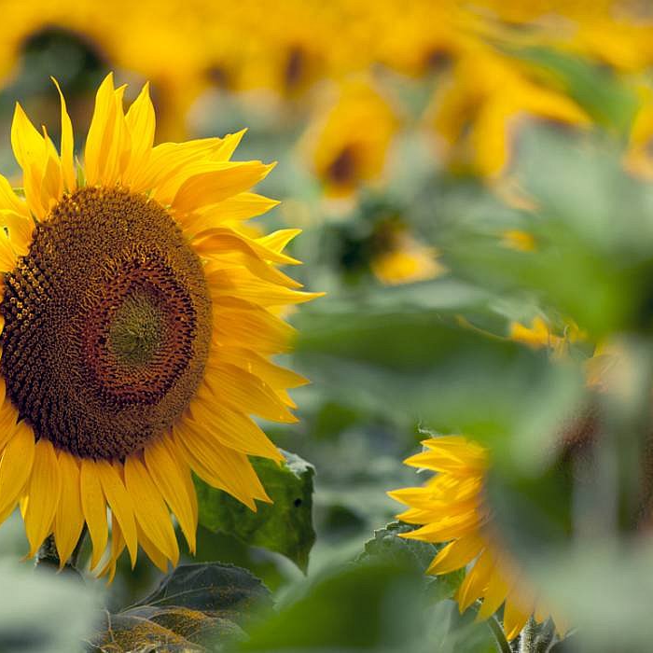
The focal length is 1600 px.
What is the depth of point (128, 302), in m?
0.852
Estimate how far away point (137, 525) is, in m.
0.869
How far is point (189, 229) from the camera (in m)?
0.892
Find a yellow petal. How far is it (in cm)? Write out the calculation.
Position in the image: (67, 507)
Edges: (66, 563), (67, 452)
Apparent size = √((67 − 66)² + (563 − 452)²) = 111 px
True size ≈ 5.8 cm
Distance = focal length × true size ÷ apparent size = 1600 × 5.8 ÷ 111 = 83.6 cm
